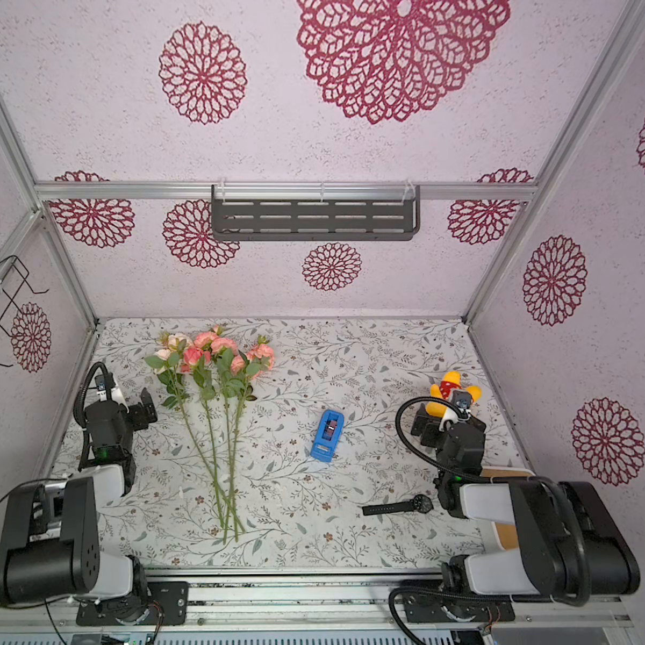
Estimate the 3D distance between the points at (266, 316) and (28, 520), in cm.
90.8
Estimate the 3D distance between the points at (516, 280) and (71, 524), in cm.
115.6
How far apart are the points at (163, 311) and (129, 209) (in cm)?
34.1
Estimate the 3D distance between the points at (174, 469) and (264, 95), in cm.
82.6
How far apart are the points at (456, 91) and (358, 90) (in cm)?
19.7
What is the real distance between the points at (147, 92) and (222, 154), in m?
0.186
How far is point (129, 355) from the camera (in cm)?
115.8
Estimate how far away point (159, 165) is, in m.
0.912
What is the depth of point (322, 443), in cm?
94.3
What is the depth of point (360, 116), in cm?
84.4
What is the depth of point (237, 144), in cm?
88.1
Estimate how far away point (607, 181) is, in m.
0.791
